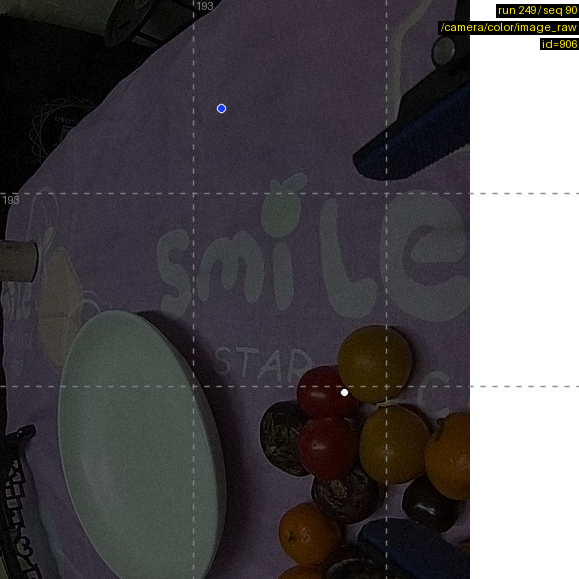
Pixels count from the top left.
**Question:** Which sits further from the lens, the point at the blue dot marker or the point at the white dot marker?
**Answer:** point at the blue dot marker

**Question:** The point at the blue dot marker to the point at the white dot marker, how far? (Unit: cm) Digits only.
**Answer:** 22.9

